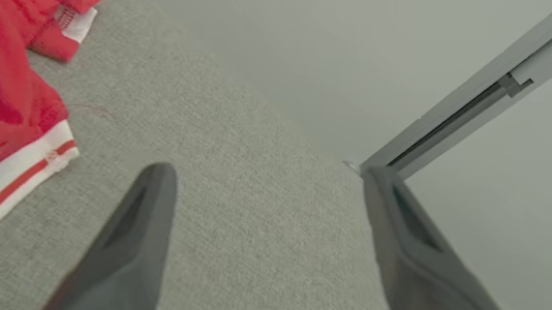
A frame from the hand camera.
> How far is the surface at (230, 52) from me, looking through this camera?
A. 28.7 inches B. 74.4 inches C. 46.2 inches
A
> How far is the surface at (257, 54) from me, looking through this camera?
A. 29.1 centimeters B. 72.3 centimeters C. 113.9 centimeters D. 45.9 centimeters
B
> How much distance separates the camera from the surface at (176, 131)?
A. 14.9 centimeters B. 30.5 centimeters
B
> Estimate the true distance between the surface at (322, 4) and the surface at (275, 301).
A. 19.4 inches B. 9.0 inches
A
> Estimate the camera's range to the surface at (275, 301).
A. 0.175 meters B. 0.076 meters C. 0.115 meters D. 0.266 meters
D
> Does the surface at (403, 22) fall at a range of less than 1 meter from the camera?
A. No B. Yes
B
